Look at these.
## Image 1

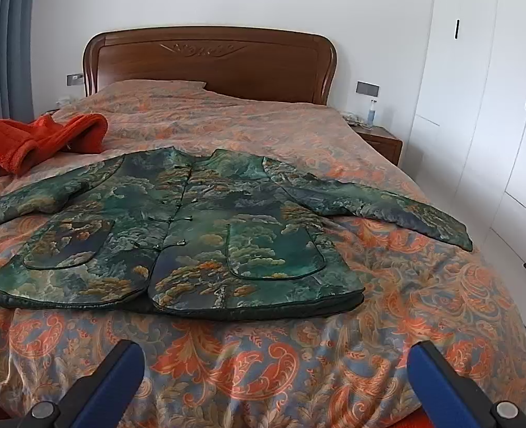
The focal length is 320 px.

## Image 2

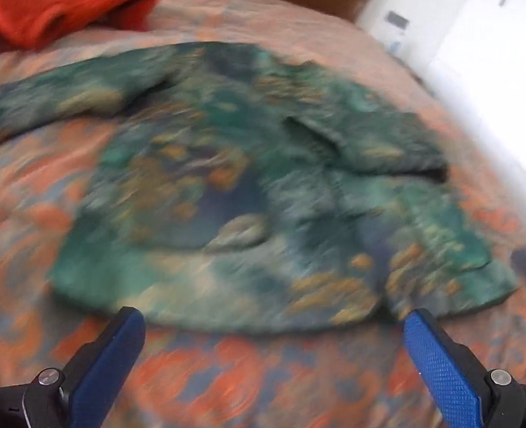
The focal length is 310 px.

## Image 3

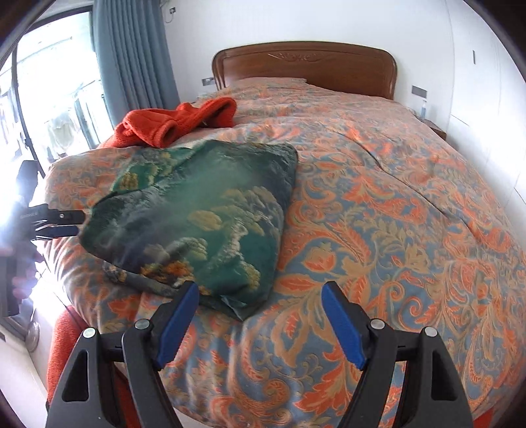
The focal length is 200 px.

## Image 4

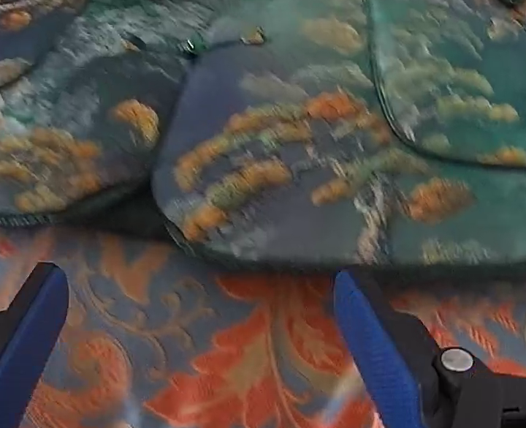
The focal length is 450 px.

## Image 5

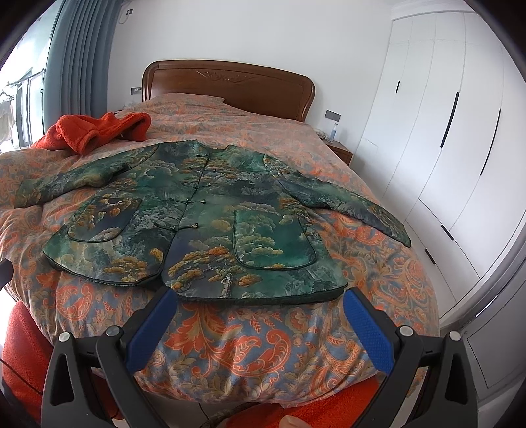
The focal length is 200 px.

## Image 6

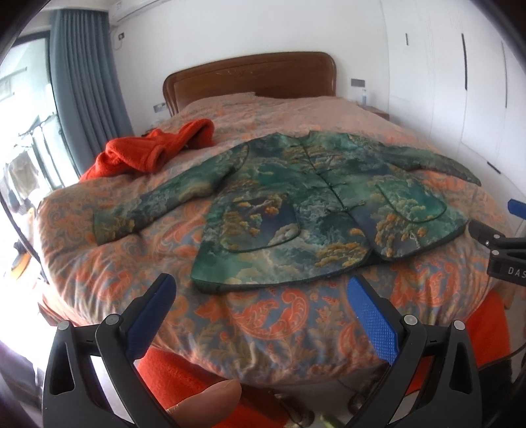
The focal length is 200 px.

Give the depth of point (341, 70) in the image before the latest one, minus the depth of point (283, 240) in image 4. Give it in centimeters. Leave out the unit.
125.2
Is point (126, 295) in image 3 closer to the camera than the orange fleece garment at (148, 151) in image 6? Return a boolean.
true
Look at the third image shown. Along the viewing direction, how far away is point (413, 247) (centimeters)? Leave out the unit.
22.2
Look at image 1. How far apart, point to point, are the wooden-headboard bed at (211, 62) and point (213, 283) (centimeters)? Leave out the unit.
191.3
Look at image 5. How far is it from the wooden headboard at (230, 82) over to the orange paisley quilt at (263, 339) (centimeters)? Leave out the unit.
201.2
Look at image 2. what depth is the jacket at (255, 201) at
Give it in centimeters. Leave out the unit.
28.7
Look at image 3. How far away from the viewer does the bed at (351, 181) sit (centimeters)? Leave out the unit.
35.5
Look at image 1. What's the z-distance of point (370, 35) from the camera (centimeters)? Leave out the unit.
186.5
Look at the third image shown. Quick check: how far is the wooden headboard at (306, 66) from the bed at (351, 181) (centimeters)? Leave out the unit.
156.7
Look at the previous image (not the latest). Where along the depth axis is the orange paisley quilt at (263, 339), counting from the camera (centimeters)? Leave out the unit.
23.9
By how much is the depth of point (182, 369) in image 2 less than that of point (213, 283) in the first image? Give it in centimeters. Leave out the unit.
20.1
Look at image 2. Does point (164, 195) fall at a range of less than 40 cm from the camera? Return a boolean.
true
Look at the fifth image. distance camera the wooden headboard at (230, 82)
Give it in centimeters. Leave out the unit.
154.4
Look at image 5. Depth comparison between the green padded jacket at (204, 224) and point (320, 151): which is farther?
point (320, 151)
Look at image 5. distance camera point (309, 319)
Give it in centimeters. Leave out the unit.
27.0
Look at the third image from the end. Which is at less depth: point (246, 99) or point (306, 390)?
point (306, 390)
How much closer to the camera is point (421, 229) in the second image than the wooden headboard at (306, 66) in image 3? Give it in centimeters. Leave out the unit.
92.8
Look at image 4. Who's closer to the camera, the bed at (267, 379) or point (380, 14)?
bed at (267, 379)
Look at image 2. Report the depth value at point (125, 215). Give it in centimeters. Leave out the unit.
23.7
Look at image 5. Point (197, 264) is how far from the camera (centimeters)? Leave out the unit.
27.7
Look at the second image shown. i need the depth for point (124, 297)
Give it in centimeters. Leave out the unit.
19.5
